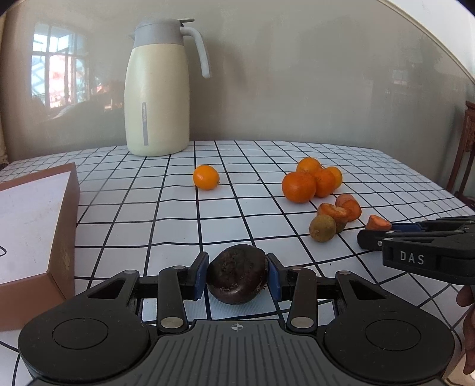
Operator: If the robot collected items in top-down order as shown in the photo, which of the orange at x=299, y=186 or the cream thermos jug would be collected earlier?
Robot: The cream thermos jug.
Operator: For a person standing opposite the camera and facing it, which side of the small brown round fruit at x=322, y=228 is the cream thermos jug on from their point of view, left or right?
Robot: Right.
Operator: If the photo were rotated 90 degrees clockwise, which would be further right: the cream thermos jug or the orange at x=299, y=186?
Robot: The cream thermos jug.
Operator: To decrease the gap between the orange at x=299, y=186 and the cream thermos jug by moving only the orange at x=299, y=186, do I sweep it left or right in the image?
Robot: Left.
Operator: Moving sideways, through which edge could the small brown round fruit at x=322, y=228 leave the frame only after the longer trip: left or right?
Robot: Left.
